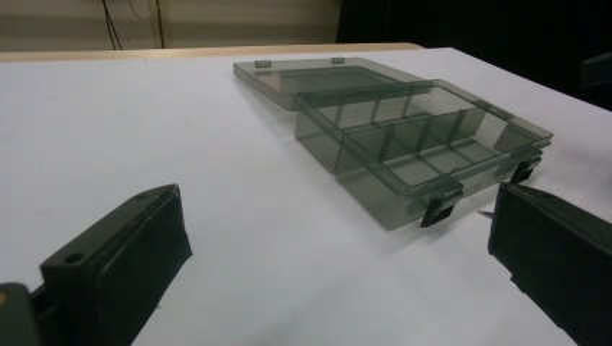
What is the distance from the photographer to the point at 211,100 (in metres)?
0.32

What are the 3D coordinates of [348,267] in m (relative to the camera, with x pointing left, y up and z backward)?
(-0.025, -0.055, -0.182)

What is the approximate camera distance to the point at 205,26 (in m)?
1.48

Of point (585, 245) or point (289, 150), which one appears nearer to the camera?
point (585, 245)

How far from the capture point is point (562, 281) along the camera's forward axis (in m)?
0.07

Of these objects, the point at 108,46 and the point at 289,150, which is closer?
the point at 289,150

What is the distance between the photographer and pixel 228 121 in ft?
0.94

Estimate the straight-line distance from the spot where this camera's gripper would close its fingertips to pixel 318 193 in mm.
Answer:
116

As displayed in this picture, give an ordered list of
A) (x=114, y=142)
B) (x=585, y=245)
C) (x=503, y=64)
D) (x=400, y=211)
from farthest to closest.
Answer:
(x=503, y=64) → (x=114, y=142) → (x=400, y=211) → (x=585, y=245)

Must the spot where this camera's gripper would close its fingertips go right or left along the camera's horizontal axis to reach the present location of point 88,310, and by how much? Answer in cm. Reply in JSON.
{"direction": "left", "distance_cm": 4.7}

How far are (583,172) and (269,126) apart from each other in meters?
0.32

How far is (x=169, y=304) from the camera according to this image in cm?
14.9

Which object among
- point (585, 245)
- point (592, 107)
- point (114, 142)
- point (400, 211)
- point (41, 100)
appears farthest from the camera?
point (592, 107)

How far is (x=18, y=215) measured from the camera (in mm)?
176

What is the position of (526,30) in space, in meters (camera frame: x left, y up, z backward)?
(-0.662, 0.429, -0.934)

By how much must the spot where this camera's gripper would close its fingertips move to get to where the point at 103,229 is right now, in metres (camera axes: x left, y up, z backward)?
(0.050, -0.004, 0.052)

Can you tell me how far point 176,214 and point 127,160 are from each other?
177 mm

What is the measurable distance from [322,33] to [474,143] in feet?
5.67

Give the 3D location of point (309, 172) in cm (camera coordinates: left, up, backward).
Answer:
(-0.3, 0.1, -24.7)

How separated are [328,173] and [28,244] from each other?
0.19 metres

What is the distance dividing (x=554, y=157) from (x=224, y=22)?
153.5 centimetres

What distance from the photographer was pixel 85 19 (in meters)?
1.18

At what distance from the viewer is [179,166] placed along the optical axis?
0.23 m

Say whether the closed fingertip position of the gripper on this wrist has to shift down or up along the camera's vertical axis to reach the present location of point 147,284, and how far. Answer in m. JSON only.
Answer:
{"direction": "down", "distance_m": 0.017}

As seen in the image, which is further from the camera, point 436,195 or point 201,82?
point 201,82

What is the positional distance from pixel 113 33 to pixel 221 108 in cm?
128.4

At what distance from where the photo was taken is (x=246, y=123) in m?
0.29
